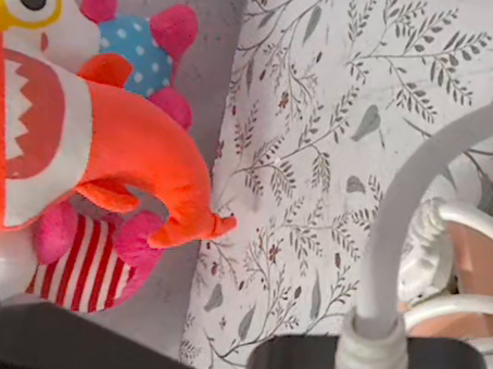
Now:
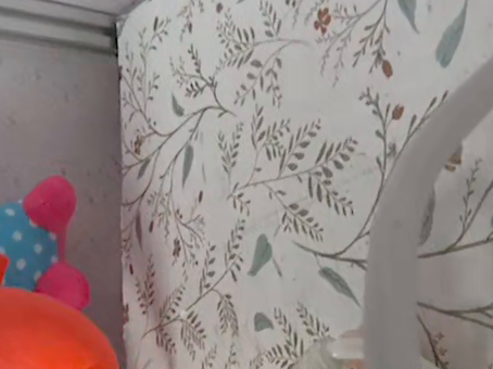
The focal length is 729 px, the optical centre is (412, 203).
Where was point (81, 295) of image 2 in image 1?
[185, 120]
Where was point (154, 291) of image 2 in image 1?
[253, 135]
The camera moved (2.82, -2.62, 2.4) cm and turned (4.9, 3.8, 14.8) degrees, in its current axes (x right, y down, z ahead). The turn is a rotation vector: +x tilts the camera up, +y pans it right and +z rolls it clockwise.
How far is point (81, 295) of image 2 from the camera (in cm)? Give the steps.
Same point in image 1: (185, 120)
Lens distortion: small, but non-square pixels can throw off triangulation
Depth by eye ≈ 61.7 cm
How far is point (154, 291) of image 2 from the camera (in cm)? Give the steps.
Same point in image 1: (253, 135)
Lens distortion: small, but non-square pixels can throw off triangulation
Depth by eye ≈ 57.8 cm
